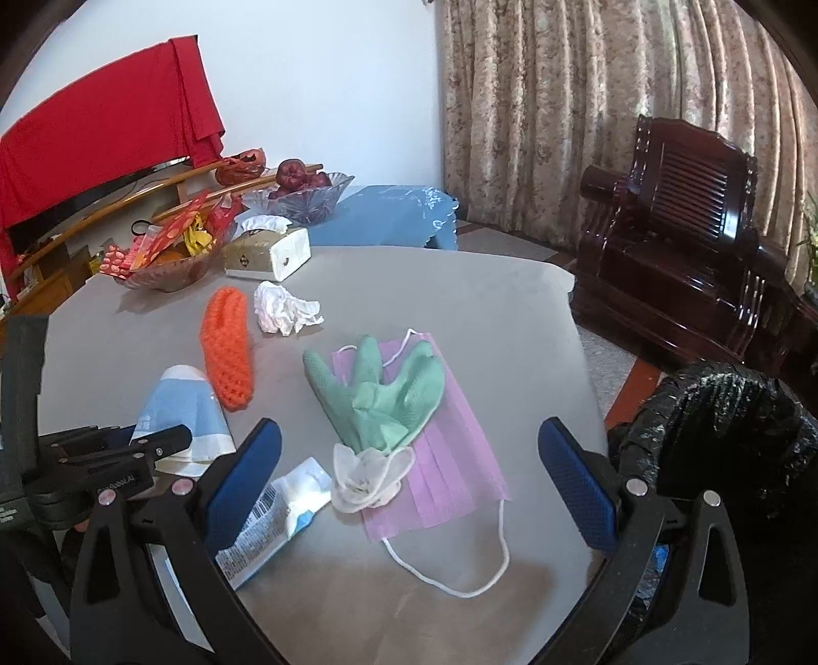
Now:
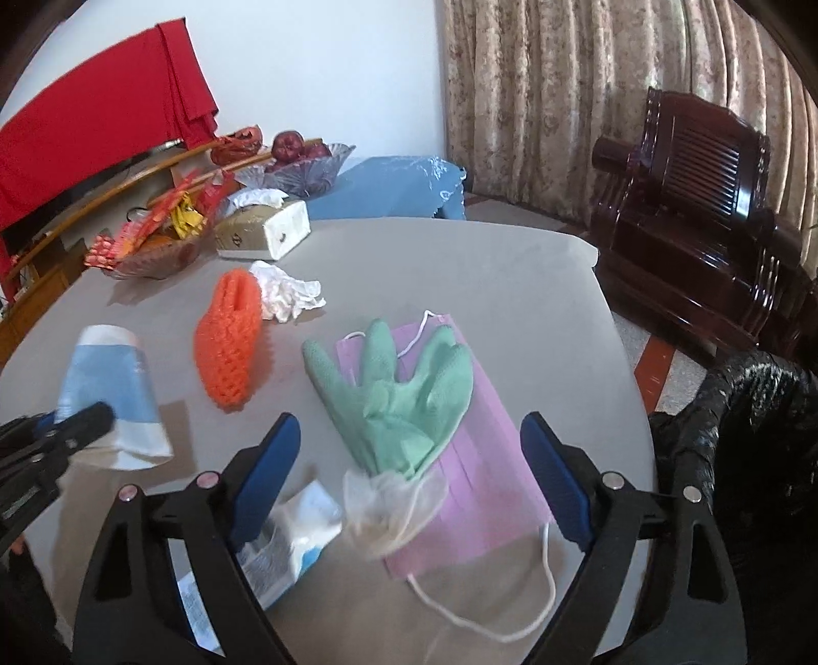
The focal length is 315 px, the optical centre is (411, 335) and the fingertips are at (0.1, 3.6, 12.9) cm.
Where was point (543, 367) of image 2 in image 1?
[508, 376]
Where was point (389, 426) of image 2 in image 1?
[372, 416]
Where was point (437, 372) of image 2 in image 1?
[414, 377]
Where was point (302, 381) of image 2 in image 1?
[301, 383]
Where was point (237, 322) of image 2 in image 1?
[239, 333]
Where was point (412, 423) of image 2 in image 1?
[392, 416]
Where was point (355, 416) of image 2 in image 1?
[345, 408]
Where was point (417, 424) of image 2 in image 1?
[396, 417]
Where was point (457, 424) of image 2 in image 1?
[428, 418]
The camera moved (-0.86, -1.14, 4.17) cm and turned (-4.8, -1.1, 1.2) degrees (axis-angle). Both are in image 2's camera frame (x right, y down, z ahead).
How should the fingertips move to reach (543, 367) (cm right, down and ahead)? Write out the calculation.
In image 1: (508, 376)
Lens distortion: too large to triangulate
Estimated depth ≈ 20.5 cm
Right of the camera ≈ 9.3 cm
Down from the camera ≈ 2.2 cm
From the fingertips = (right, down, depth) - fingertips = (9.3, 2.2, 20.5) - (0.1, 3.6, 12.9) = (9.2, -1.4, 7.6) cm
Between the fingers? no
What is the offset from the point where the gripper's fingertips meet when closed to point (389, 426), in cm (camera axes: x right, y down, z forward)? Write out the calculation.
In image 1: (372, 416)
Lens distortion: small
Corrected for the turn = (372, 416) rotated by (4.8, 1.1, -1.2) degrees = (380, 389)
Shift in y = 389 - 426 = -37 px
Pixels from centre = 389 - 335 = 54 px
Depth = (focal length · move down - pixels from centre · move ahead) / shift = (315 · (-1.14) - 54 · 4.17) / (-37) = (-359.1 - 225.18) / (-37) = -584.28 / (-37) = 15.8 cm
Right of the camera = (x - centre x) · depth / focal length = (389 - 411) · 15.8 / 315 = -1.1 cm
Down from the camera = (y - centre y) · depth / focal length = (426 - 335) · 15.8 / 315 = 4.6 cm
From the fingertips = (right, down, depth) - fingertips = (-1.1, 4.6, 15.8) - (0.1, 3.6, 12.9) = (-1.2, 1.0, 2.9) cm
Between the fingers? no
